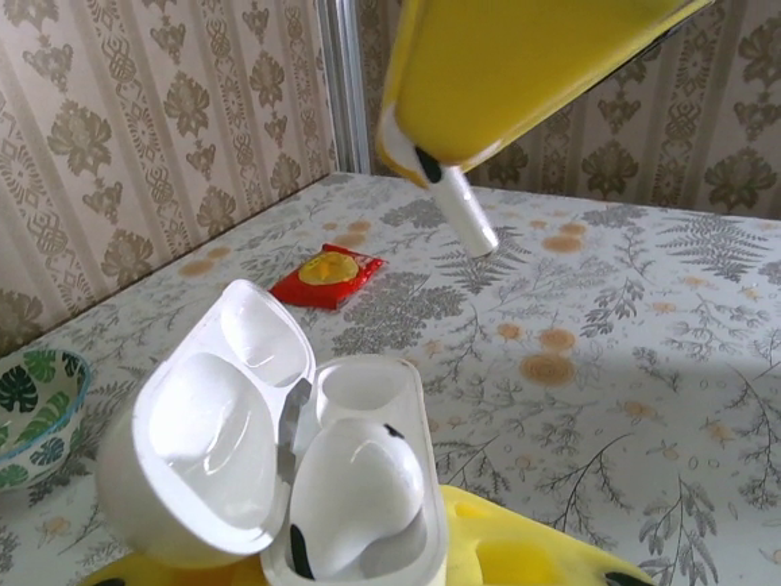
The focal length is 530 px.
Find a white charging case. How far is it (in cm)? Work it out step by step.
Location: (194, 478)
Edges: (147, 380), (444, 561)
Apparent size = sqrt((444 - 147)**2 + (561 - 380)**2) = 348 px
Actual size ~ 3.7 cm
Depth = focal length * actual size / apparent size = 530 * 3.7 / 348 = 5.6 cm
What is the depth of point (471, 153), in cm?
8.6
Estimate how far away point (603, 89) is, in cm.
63.2
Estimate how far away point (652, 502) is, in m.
0.294
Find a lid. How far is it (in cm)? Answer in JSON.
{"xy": [216, 412], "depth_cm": 6.5}
